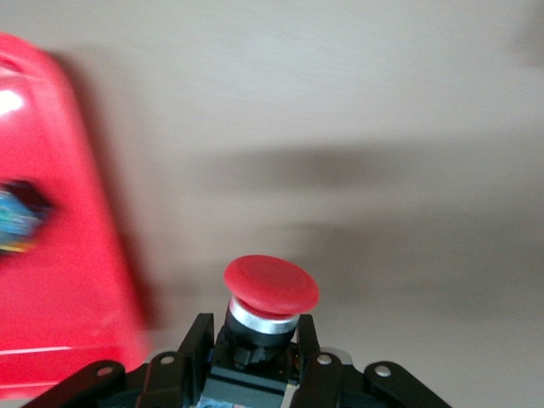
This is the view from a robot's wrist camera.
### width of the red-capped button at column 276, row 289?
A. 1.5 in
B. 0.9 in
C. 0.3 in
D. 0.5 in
A.

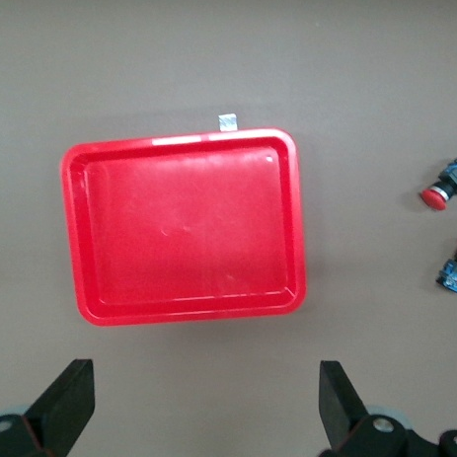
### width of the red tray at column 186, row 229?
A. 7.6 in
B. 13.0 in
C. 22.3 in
B.

